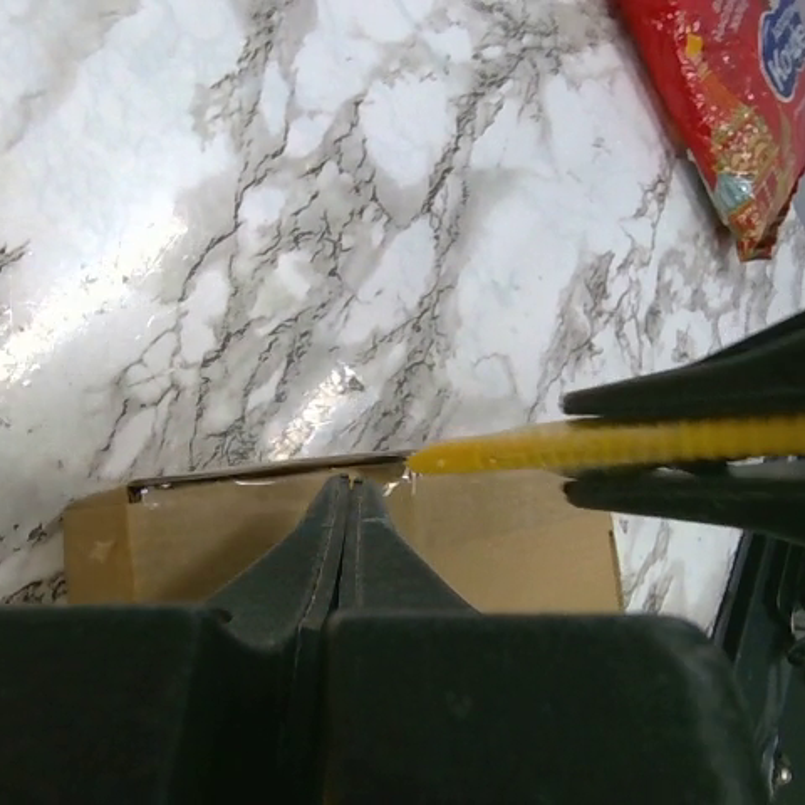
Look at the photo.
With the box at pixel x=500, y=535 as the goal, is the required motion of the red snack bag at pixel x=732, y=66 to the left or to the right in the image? left
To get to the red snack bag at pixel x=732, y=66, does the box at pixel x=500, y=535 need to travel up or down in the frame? up
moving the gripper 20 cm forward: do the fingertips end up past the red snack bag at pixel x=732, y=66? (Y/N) N
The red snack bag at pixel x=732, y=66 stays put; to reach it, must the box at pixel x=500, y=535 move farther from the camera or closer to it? farther
